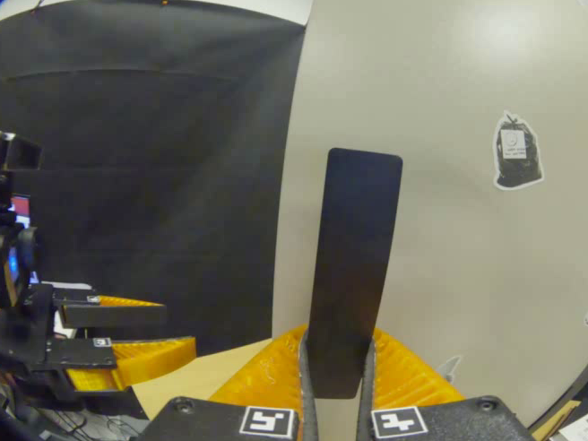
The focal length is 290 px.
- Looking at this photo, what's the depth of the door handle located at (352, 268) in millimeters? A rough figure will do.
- Looks like 114 millimetres.
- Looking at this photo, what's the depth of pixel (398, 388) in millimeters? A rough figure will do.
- Looks like 78 millimetres.
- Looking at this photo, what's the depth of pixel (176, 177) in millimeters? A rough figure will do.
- Looks like 567 millimetres.
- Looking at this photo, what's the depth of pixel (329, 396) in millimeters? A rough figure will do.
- Looks like 118 millimetres.
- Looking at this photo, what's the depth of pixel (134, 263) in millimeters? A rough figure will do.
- Looks like 524 millimetres.
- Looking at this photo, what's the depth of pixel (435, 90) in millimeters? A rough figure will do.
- Looks like 132 millimetres.
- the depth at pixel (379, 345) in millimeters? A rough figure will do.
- 114 millimetres or so.
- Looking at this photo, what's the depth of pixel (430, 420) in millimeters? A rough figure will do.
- About 52 millimetres.
